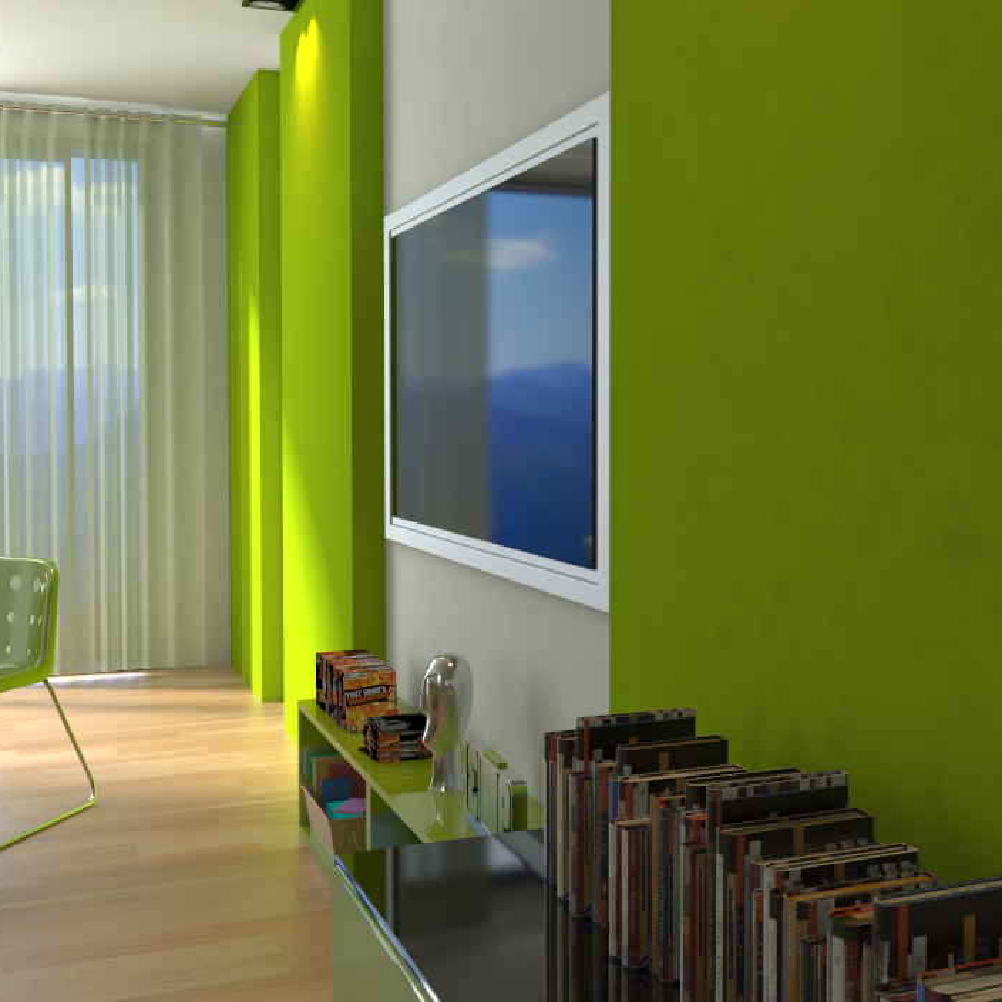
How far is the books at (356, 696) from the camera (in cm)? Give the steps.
Endpoints: (356, 650), (356, 732)
Real size ≈ 22.5 cm
Apparent size = 732 - 650 = 82 px
Focal length ≈ 1260 px
Depth = focal length · real size / apparent size = 1260 · 22.5 / 82 = 345.7 cm
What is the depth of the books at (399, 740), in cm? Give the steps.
Endpoints: (360, 749), (428, 750)
Real size ≈ 16.5 cm
Apparent size = √((428 - 360)² + (750 - 749)²) = 68 px
Depth = focal length · real size / apparent size = 1260 · 16.5 / 68 = 305.7 cm
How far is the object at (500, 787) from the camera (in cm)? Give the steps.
Endpoints: (492, 748), (492, 834)
Real size ≈ 16.5 cm
Apparent size = 834 - 748 = 86 px
Depth = focal length · real size / apparent size = 1260 · 16.5 / 86 = 241.7 cm
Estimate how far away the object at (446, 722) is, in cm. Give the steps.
Endpoints: (450, 653), (438, 792)
Real size ≈ 30.7 cm
Apparent size = √((450 - 438)² + (792 - 653)²) = 140 px
Depth = focal length · real size / apparent size = 1260 · 30.7 / 140 = 276.3 cm
